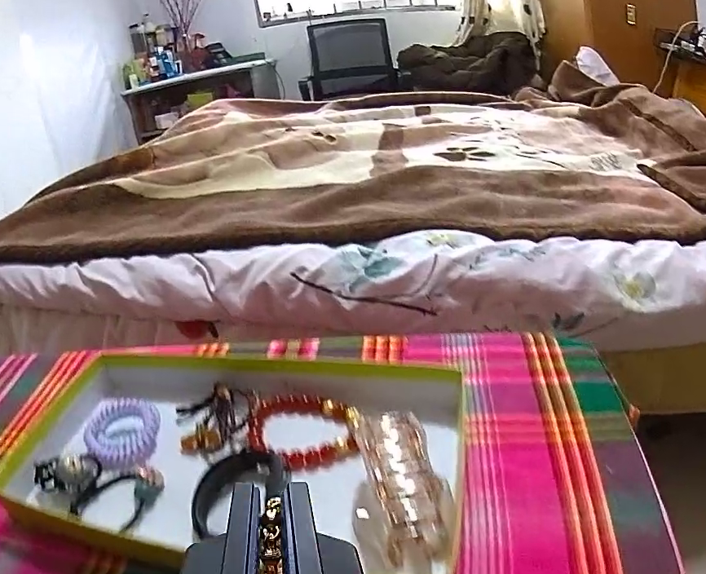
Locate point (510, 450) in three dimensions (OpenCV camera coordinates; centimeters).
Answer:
(10.0, 9.6, 28.8)

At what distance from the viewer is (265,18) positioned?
2.547 meters

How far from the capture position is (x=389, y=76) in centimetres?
251.4

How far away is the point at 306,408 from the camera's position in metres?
0.327

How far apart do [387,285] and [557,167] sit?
610 millimetres

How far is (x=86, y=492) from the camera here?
26.0cm

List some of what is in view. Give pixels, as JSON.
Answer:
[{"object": "gold chain", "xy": [271, 556]}]

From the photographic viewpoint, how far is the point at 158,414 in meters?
0.328

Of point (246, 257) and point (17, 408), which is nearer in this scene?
point (17, 408)

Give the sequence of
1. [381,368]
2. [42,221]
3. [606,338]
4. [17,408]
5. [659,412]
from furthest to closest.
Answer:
[42,221], [659,412], [606,338], [17,408], [381,368]

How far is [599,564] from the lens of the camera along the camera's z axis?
8.24 inches

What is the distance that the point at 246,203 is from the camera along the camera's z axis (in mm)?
870

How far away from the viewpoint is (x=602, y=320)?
0.597m

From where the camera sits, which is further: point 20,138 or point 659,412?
point 20,138

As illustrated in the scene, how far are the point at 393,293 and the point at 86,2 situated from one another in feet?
7.931

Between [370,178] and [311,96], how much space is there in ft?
5.966

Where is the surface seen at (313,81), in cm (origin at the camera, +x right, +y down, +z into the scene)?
(-17.2, -110.8, 254.4)

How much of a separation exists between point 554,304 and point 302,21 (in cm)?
250.6
